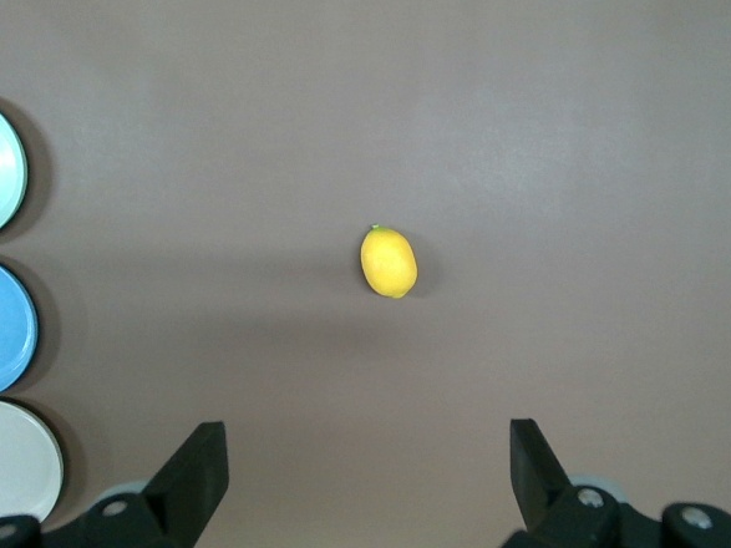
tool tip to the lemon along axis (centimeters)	41.4
